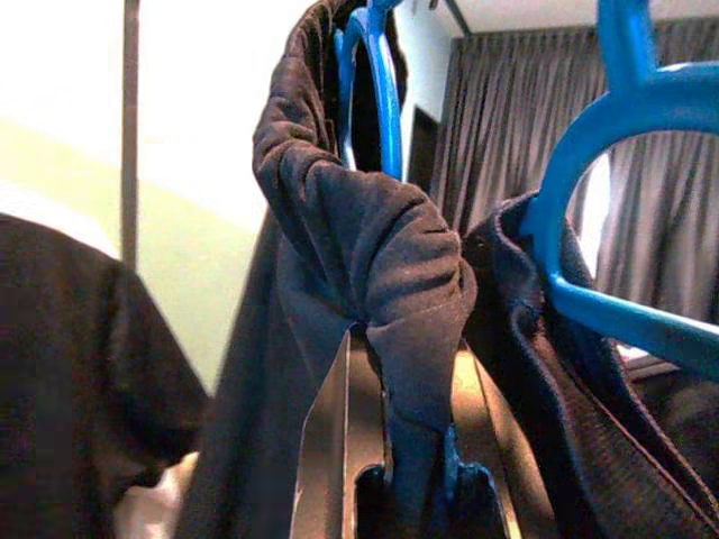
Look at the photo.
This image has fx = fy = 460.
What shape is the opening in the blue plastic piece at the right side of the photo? Rounded, like a half circle
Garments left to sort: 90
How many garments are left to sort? 90 garments
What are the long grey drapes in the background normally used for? Covering a window
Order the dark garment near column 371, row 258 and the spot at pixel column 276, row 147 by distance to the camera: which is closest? the dark garment near column 371, row 258
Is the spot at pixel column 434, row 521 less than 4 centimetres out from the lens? no
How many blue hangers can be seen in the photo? Two
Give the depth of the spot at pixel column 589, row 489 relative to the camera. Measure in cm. approx. 7.3 centimetres
